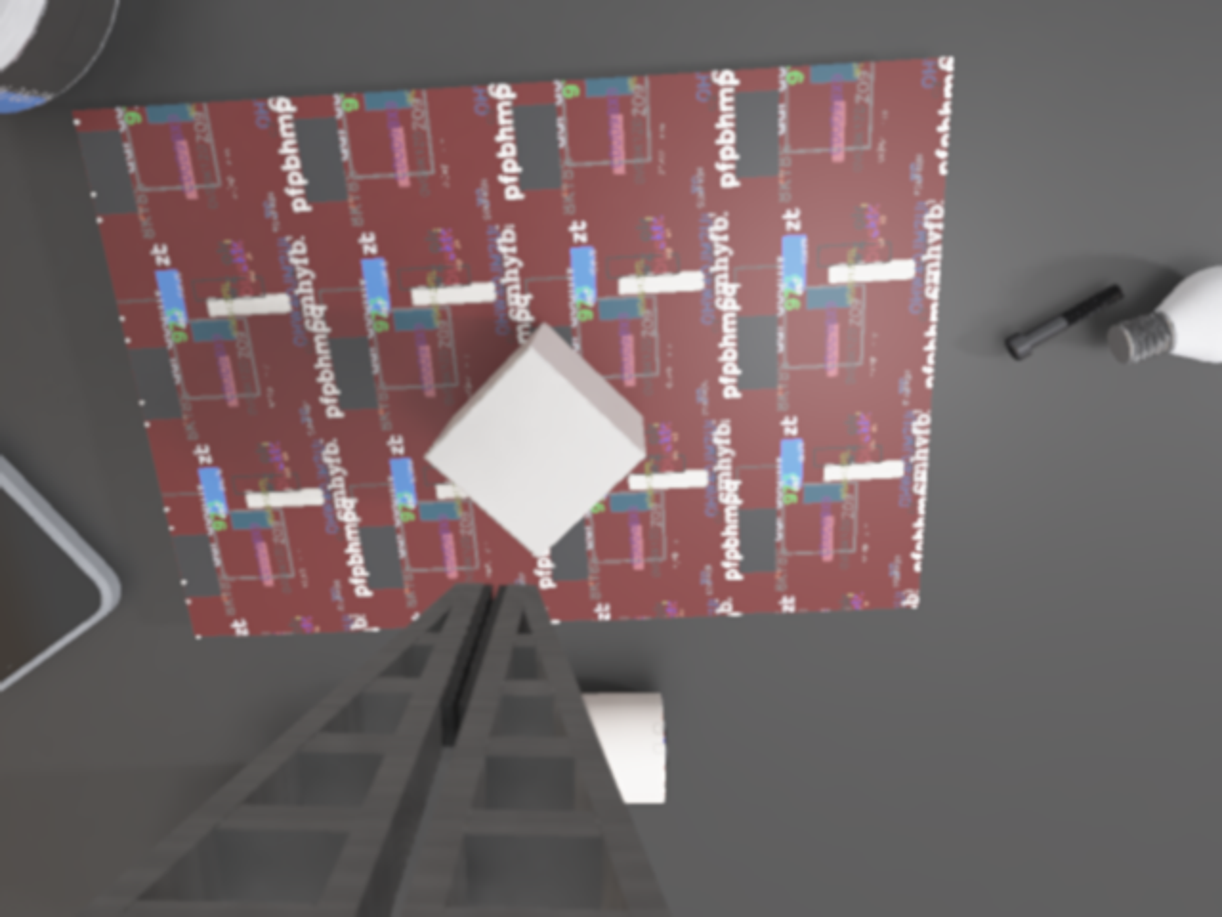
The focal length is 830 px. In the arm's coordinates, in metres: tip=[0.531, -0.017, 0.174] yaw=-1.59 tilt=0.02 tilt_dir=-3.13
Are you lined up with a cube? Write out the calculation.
Cube: pixel (541, 442)
Spot straight below the gripper: (540, 459)
Gap right in the image ~ 0.000 m
Gap up in the image ~ 0.004 m
Image right, in the arm's axes = (cos(yaw), sin(yaw)) = (cos(-1.59), sin(-1.59)) = (-0.019, -1.000)
Image up, in the arm's axes = (-sin(yaw), cos(yaw)) = (1.000, -0.019)
Move = gap right * image right + gap up * image up = 0.000 * (-0.019, -1.000) + 0.004 * (1.000, -0.019) = (0.004, 0.000) m
Goal = tip + move = (0.531, -0.017) + (0.004, 0.000) = (0.535, -0.017) m
Length of the move = sqrt(0.004**2 + 0.000**2) = 0.004 m
Lined up (within 0.02 m)? 0.004 < 0.02, so yes
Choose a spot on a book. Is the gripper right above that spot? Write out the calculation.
Book: pixel (489, 230)
Spot straight below the gripper: (540, 459)
Gap right in the image ~ -0.017 m
Gap up in the image ~ 0.052 m
Image right, in the arm's axes = (cos(yaw), sin(yaw)) = (cos(-1.59), sin(-1.59)) = (-0.019, -1.000)
Image up, in the arm's axes = (-sin(yaw), cos(yaw)) = (1.000, -0.019)
Move = gap right * image right + gap up * image up = -0.017 * (-0.019, -1.000) + 0.052 * (1.000, -0.019) = (0.052, 0.016) m
Goal = tip + move = (0.531, -0.017) + (0.052, 0.016) = (0.583, -0.001) m
Length of the move = sqrt(0.052**2 + 0.016**2) = 0.054 m
Lined up (within 0.02 m)? 0.054 >= 0.02, so no
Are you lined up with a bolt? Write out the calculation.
Bolt: pixel (1060, 321)
Spot straight below the gripper: (540, 459)
Gap right in the image ~ 0.143 m
Gap up in the image ~ 0.029 m
Image right, in the arm's axes = (cos(yaw), sin(yaw)) = (cos(-1.59), sin(-1.59)) = (-0.019, -1.000)
Image up, in the arm's axes = (-sin(yaw), cos(yaw)) = (1.000, -0.019)
Move = gap right * image right + gap up * image up = 0.143 * (-0.019, -1.000) + 0.029 * (1.000, -0.019) = (0.026, -0.144) m
Goal = tip + move = (0.531, -0.017) + (0.026, -0.144) = (0.557, -0.161) m
Length of the move = sqrt(0.026**2 + (-0.144)**2) = 0.146 m
Lined up (within 0.02 m)? 0.146 >= 0.02, so no
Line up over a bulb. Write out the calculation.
Bulb: pixel (1177, 323)
Spot straight below the gripper: (540, 459)
Gap right in the image ~ 0.167 m
Gap up in the image ~ 0.030 m
Image right, in the arm's axes = (cos(yaw), sin(yaw)) = (cos(-1.59), sin(-1.59)) = (-0.019, -1.000)
Image up, in the arm's axes = (-sin(yaw), cos(yaw)) = (1.000, -0.019)
Move = gap right * image right + gap up * image up = 0.167 * (-0.019, -1.000) + 0.030 * (1.000, -0.019) = (0.027, -0.168) m
Goal = tip + move = (0.531, -0.017) + (0.027, -0.168) = (0.558, -0.185) m
Length of the move = sqrt(0.027**2 + (-0.168)**2) = 0.170 m
Lined up to begin with (within 0.02 m)? 0.170 >= 0.02, so no
